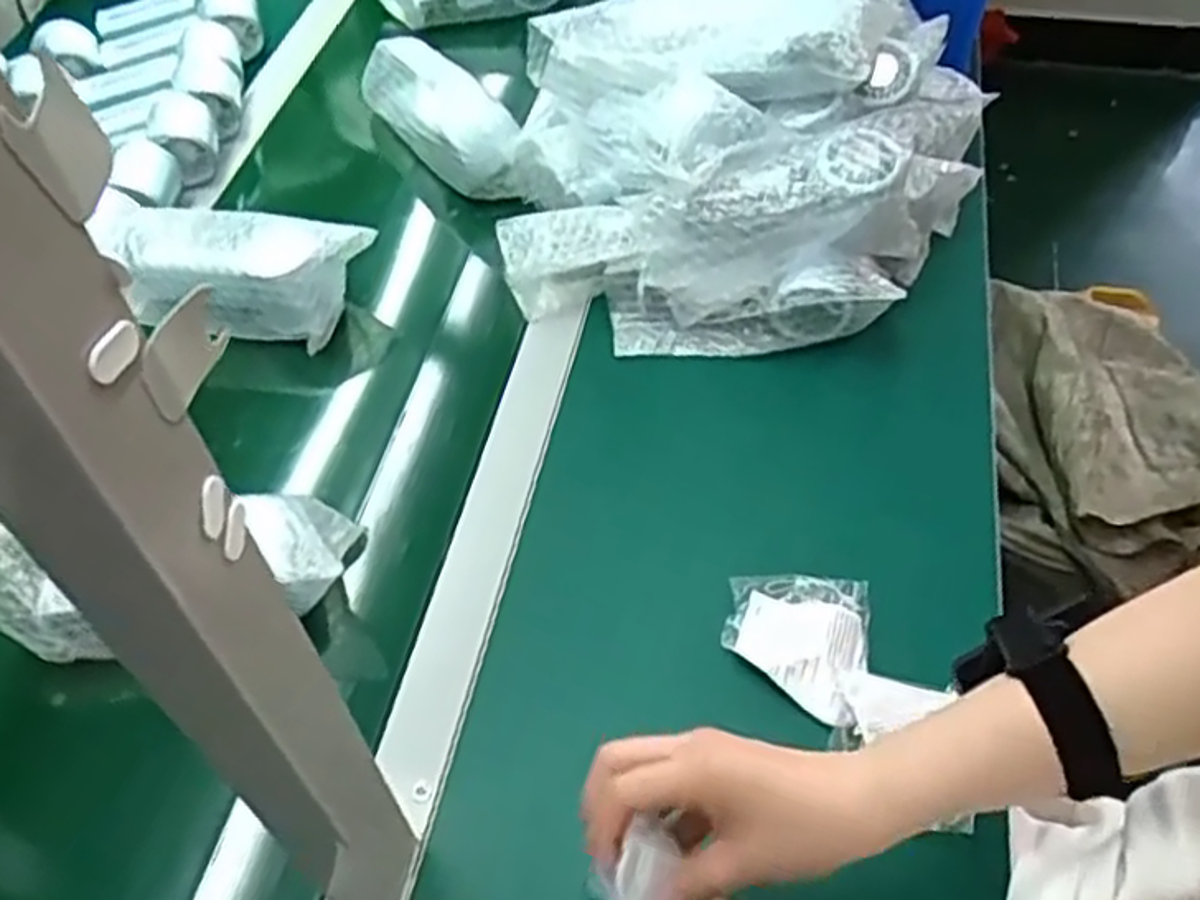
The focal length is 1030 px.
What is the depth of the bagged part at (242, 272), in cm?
77.5
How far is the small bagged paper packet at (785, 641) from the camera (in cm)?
60.0
